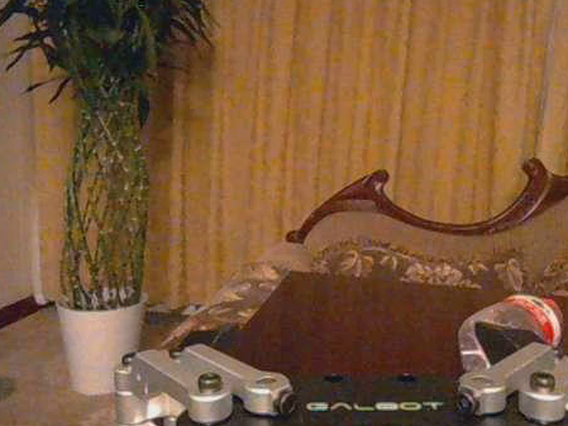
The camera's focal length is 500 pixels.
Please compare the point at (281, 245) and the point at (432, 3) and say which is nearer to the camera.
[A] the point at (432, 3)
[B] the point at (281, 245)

B

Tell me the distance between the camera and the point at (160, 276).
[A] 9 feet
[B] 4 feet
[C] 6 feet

A

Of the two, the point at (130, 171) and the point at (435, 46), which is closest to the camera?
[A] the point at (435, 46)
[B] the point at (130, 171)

B

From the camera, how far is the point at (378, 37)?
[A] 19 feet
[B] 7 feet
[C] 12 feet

B

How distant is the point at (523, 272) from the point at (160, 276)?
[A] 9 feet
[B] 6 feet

B

